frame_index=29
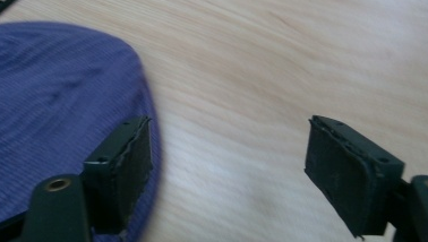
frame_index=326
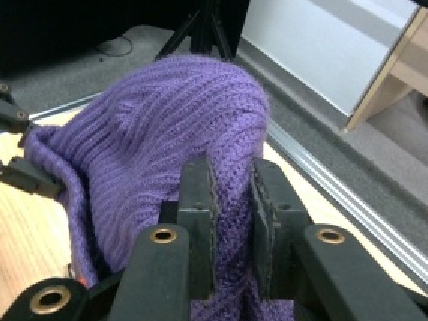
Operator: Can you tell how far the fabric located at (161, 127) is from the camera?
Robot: 14.1 centimeters
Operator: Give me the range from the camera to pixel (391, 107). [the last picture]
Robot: 165.4 centimeters
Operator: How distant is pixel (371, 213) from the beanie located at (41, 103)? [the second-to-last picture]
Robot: 18.3 centimeters
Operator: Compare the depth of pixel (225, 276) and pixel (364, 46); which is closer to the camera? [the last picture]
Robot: pixel (225, 276)
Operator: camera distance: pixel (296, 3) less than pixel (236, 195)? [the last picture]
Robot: no
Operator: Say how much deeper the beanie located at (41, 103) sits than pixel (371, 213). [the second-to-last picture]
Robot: 8.9 centimeters
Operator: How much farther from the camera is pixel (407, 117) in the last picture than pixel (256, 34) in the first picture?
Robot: 142.7 centimeters
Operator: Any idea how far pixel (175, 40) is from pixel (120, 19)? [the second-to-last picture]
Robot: 4.9 centimeters
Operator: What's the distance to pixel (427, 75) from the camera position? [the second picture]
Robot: 117.7 centimeters
